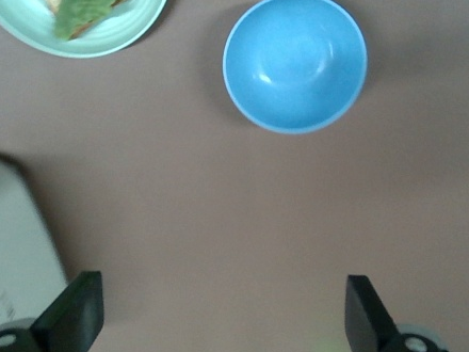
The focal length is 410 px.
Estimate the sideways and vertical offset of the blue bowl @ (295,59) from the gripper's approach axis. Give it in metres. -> You'd move 0.057 metres right and 0.123 metres up.
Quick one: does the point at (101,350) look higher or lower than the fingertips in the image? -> The point at (101,350) is lower in the image.
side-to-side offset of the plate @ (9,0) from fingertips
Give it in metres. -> 0.227 metres left or so.
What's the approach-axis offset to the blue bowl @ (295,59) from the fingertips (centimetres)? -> About 27.7 centimetres.
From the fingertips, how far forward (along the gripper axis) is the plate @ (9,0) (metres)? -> 0.253 metres along the approach axis.
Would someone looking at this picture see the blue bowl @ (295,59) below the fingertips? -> No.
